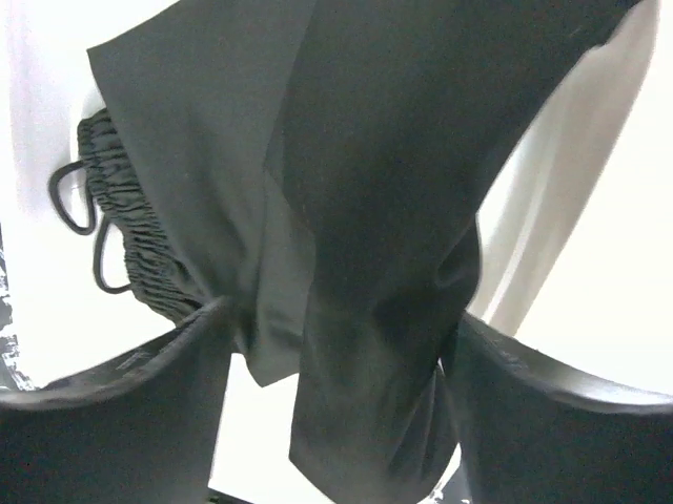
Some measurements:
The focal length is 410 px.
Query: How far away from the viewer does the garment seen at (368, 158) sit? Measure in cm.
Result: 15.4 cm from the camera.
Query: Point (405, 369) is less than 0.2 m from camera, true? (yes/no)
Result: yes
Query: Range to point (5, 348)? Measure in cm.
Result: Point (5, 348) sits about 38.9 cm away.
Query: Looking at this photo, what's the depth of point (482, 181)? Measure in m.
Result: Around 0.139 m.
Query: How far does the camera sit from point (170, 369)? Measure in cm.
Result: 9.0 cm or so.
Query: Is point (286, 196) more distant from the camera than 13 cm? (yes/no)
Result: yes
